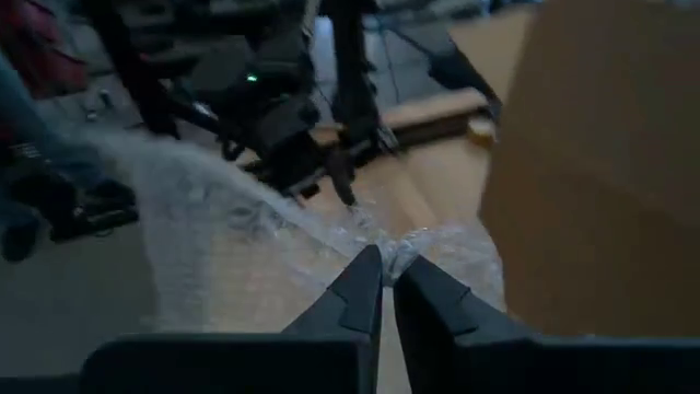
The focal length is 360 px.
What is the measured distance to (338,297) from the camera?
0.226 feet

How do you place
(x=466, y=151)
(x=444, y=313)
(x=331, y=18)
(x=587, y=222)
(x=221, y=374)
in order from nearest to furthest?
(x=221, y=374) → (x=444, y=313) → (x=587, y=222) → (x=331, y=18) → (x=466, y=151)

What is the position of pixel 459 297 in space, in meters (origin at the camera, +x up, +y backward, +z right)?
(-0.019, -0.069, 0.021)

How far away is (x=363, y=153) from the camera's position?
76.8 cm

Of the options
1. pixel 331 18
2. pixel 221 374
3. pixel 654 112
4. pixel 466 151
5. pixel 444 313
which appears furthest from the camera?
pixel 466 151

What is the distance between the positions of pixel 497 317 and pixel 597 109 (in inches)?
12.73

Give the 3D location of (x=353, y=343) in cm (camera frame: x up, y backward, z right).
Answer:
(-1.4, -3.3, 0.0)

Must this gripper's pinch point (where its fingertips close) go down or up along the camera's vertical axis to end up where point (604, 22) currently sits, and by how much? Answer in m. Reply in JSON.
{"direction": "up", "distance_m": 0.161}

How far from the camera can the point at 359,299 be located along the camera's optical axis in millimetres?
68

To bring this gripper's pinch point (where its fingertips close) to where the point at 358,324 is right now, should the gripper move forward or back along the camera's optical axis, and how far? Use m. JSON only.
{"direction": "back", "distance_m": 0.050}

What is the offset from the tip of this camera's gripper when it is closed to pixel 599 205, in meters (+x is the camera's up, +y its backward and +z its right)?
(0.012, -0.214, 0.219)

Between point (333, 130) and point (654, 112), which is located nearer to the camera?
point (654, 112)

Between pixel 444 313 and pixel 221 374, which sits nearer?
pixel 221 374

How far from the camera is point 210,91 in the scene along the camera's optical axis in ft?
1.165

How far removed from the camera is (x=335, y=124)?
2.414 ft

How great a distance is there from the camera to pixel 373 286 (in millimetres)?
74

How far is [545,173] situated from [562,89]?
8.7 cm

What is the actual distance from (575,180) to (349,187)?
226 mm

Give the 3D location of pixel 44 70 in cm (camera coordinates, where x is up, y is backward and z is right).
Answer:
(86.9, -238.3, -208.3)

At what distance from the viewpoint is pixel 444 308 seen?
6.5 centimetres

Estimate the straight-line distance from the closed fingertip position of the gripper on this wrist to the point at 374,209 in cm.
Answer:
57.7

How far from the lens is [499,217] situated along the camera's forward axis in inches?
18.25

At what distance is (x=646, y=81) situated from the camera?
0.265 metres

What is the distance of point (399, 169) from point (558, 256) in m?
0.417

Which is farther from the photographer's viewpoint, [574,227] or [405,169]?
[405,169]

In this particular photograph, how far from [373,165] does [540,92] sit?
1.501 ft

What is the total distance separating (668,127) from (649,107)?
0.021m
